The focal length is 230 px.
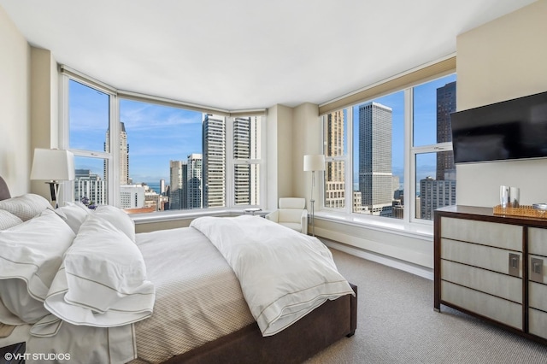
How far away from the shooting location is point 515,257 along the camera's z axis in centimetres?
165

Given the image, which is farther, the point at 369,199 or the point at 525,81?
the point at 369,199

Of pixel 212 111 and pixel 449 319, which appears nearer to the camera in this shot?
pixel 449 319

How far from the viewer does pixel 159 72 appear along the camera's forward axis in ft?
9.91

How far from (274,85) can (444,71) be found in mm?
2150

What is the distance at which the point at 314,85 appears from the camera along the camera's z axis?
11.5 ft

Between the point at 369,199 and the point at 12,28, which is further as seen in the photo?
the point at 369,199

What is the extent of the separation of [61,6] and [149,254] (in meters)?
2.16

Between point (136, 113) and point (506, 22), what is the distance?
4802 mm

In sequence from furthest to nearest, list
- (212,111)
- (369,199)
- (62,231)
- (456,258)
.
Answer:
(212,111) > (369,199) > (456,258) > (62,231)

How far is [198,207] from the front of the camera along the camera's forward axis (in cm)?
456

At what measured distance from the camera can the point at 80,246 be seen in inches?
44.0

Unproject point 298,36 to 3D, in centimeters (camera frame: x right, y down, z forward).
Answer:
(25, -145, 229)

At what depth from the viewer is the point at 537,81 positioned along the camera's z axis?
194 centimetres

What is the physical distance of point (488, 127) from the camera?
209cm

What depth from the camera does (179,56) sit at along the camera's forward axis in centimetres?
264

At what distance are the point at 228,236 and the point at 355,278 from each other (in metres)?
1.82

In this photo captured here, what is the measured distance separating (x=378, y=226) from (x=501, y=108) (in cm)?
181

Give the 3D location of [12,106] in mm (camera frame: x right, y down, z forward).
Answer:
(-2408, -697, 2119)

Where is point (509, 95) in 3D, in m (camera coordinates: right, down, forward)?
(2.15, -0.79, 2.09)

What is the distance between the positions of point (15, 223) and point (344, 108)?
13.4ft

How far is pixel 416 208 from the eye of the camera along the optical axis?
312cm

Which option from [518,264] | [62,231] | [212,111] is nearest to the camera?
[62,231]
